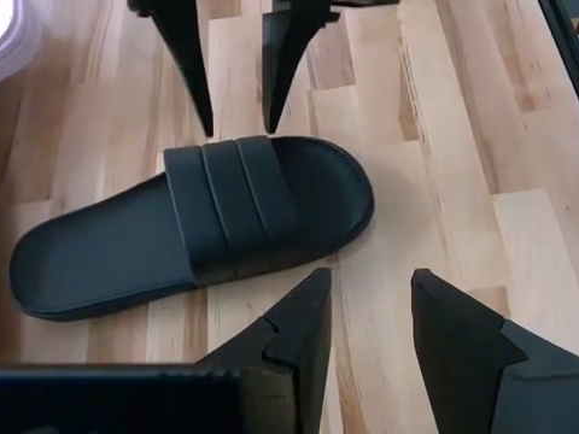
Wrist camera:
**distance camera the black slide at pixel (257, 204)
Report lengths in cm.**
24.8 centimetres.

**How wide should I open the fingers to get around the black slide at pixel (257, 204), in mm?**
Close to 94 millimetres.

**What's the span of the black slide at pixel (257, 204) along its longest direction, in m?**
It comes to about 0.256 metres.

